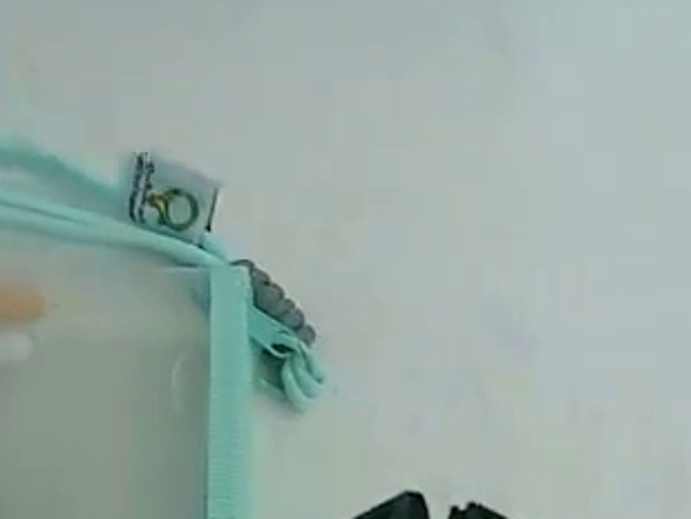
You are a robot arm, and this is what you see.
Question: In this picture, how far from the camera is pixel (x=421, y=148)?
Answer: 37.3 cm from the camera.

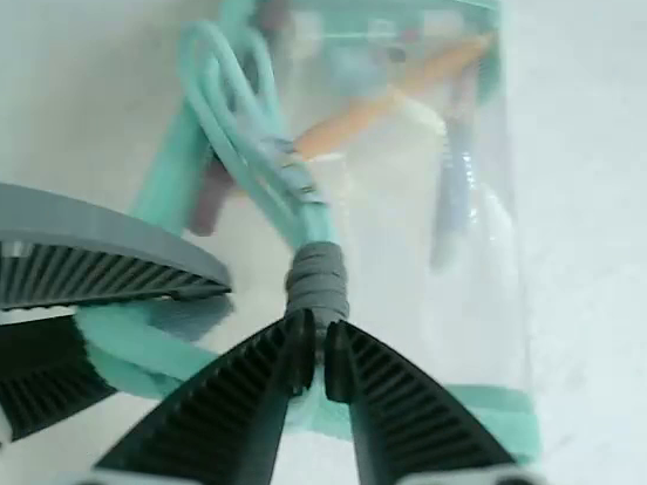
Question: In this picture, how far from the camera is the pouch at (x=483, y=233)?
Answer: 28.0 cm from the camera.

